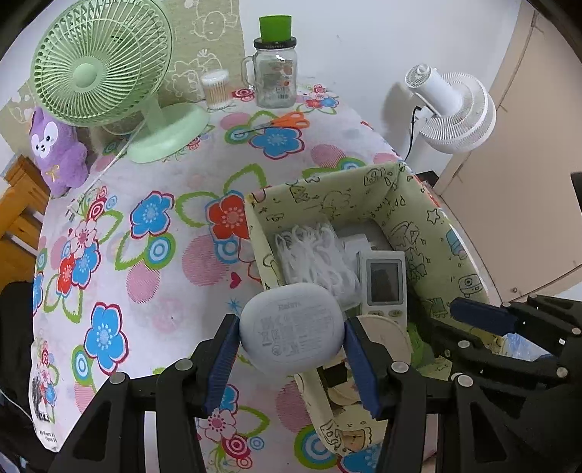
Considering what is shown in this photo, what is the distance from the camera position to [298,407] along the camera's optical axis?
0.182 m

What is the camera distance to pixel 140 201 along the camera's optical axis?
304mm

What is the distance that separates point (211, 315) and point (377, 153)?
1.086 feet

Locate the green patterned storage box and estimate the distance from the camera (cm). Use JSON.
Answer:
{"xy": [326, 191], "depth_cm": 19.5}

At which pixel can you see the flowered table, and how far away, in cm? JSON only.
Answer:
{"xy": [153, 298], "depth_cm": 23.4}

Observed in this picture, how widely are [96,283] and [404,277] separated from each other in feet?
1.234

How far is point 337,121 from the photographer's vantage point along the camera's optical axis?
0.384m

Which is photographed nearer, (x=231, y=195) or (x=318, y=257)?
(x=318, y=257)

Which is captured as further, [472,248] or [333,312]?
[472,248]

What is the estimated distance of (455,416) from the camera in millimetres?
44

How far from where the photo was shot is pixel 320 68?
0.487 metres

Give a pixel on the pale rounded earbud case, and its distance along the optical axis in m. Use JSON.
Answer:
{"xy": [292, 329], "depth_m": 0.102}

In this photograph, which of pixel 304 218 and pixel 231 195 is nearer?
pixel 304 218

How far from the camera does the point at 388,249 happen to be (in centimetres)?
24.4

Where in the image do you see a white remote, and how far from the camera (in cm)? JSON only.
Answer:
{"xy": [385, 287], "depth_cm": 18.7}

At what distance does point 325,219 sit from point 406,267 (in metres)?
0.097

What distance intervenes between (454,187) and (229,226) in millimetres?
1325

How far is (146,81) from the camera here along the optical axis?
212 mm

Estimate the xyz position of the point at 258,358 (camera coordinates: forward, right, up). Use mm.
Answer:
(97, -15, -56)

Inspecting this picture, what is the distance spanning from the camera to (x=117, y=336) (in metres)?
0.208

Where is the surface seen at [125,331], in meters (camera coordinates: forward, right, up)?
(0.213, -0.200, -0.108)
